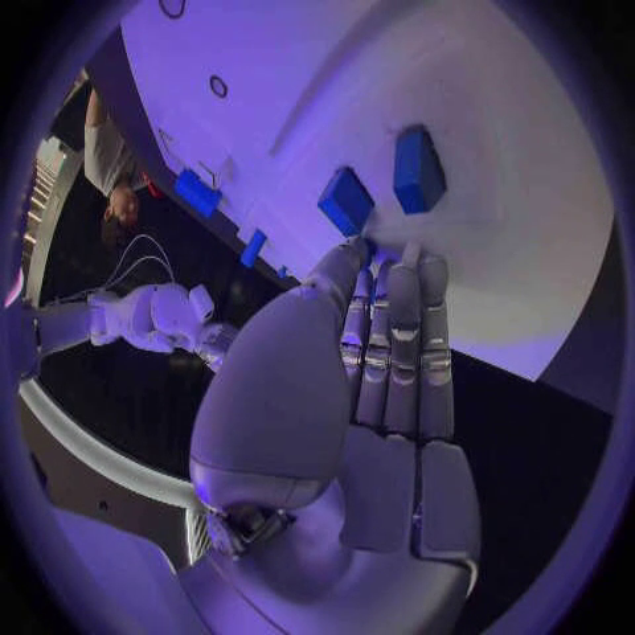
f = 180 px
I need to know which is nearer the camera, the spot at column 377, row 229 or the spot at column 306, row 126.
the spot at column 306, row 126
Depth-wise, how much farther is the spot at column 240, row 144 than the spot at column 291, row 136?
2.1cm
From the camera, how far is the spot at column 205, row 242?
56.7cm
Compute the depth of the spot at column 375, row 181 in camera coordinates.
6.5cm
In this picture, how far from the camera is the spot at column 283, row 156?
8.5cm
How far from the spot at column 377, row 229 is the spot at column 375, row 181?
2.8cm
